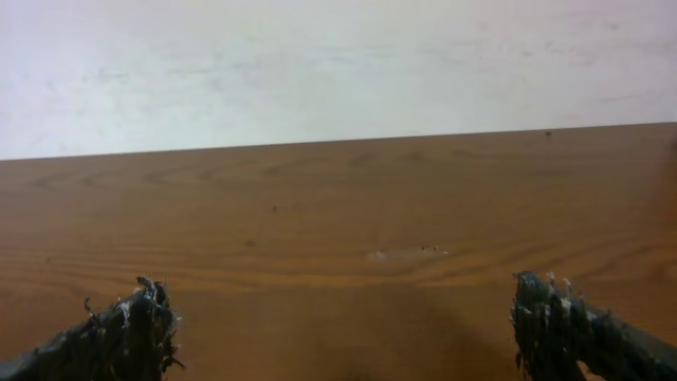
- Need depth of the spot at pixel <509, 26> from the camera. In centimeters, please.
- 50.9 centimeters
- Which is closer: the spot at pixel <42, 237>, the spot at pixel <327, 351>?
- The spot at pixel <327, 351>
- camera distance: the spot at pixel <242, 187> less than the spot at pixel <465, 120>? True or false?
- True
